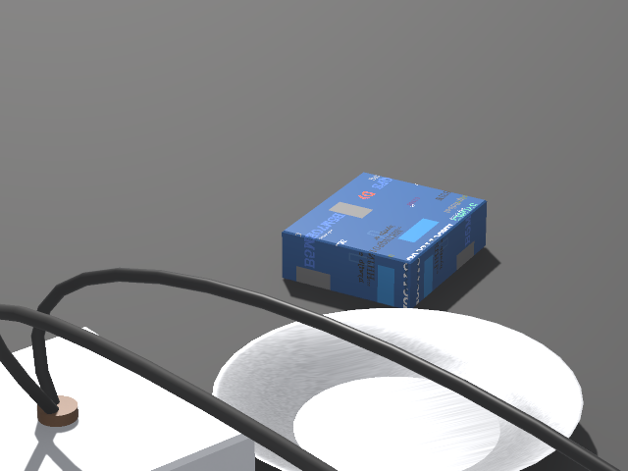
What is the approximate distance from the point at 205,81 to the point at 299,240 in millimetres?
274

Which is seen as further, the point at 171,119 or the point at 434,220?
the point at 171,119

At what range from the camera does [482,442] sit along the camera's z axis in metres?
0.974

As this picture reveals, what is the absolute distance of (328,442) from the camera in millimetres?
975

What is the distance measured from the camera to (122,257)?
3.760ft

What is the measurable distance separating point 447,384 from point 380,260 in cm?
33.7

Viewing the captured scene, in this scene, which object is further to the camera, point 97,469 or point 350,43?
point 350,43

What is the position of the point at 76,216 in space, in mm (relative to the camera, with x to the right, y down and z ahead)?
(-124, -10, 1190)

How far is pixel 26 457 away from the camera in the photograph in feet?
2.847

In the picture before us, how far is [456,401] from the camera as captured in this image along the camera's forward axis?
39.59 inches

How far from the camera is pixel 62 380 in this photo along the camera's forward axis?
36.30 inches

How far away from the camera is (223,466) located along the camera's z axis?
880 millimetres

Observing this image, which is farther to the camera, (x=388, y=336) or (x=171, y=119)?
(x=171, y=119)

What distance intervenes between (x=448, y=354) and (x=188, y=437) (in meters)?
0.187

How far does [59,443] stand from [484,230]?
338 millimetres

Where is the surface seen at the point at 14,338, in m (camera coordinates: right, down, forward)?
(-0.141, 0.048, 1.069)

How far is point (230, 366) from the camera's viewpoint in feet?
3.283
